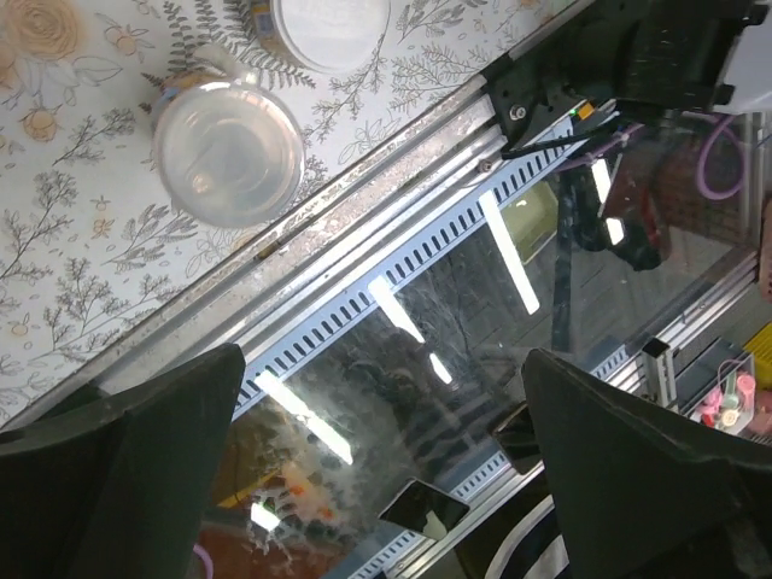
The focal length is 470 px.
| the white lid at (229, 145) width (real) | 6 centimetres |
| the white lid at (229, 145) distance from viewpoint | 21 centimetres |
